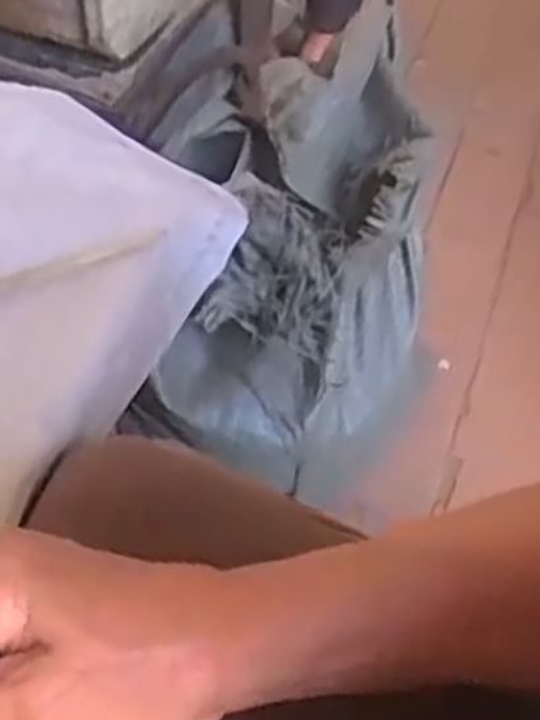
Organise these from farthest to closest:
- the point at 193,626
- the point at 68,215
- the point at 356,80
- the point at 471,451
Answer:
the point at 471,451, the point at 356,80, the point at 68,215, the point at 193,626

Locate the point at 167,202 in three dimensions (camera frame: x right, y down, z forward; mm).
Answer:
(-60, -90, 579)

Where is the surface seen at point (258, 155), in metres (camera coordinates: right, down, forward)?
(-0.011, -0.183, 0.910)

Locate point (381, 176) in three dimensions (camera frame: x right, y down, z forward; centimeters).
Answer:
(8.3, -13.7, 76.6)

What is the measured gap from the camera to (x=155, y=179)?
60.7 cm

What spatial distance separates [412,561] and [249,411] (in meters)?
0.584

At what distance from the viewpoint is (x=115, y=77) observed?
0.939m

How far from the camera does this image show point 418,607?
323 millimetres

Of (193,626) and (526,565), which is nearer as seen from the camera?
(193,626)

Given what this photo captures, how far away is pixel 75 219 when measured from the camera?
0.560 meters

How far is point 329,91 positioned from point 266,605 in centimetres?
54.6

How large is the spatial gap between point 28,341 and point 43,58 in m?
0.525

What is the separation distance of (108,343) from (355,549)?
23.5 centimetres

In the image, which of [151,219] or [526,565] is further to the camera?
[151,219]

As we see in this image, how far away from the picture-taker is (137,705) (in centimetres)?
27.9

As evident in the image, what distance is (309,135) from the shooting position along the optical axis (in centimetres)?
77.3

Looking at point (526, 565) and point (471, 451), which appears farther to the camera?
point (471, 451)

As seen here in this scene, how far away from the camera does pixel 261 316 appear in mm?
817

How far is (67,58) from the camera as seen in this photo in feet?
3.057

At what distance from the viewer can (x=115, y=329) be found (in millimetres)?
528

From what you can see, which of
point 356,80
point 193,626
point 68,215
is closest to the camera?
point 193,626

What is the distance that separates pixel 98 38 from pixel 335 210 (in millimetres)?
272

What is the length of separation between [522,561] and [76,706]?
15.4cm
